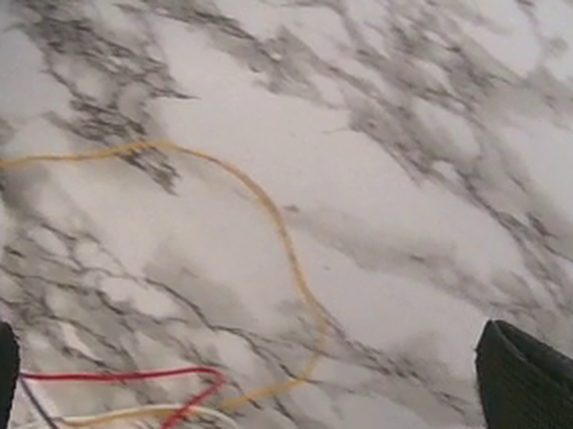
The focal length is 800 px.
Let me know the depth of the spot at pixel (x=226, y=351). A rough figure will do. -> Approximately 328 mm
How far is the spot at pixel (x=358, y=236) from where the picture was taken? A rough figure will do. -> Approximately 370 mm
Which would the camera see as farther away: the spot at pixel (x=61, y=411) or the spot at pixel (x=35, y=1)? -> The spot at pixel (x=35, y=1)
Camera-to-spot at pixel (x=329, y=415) range? A rough figure will do. -> Approximately 322 mm
Tell me the distance between the camera and the spot at pixel (x=452, y=280). A rough figure will do. -> Approximately 367 mm
